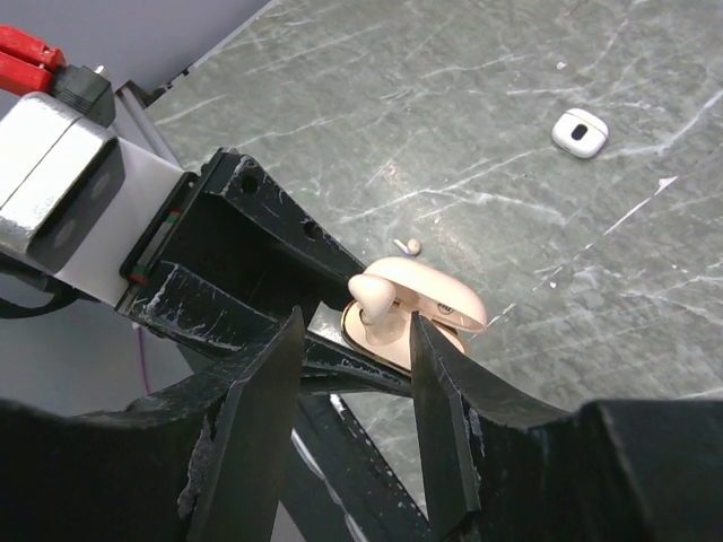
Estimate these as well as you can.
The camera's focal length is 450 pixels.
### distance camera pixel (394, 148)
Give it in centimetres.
53.0 cm

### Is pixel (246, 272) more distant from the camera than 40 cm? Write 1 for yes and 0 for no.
0

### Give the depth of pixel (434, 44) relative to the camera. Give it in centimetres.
54.6 cm

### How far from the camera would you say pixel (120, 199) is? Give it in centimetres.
16.1 cm

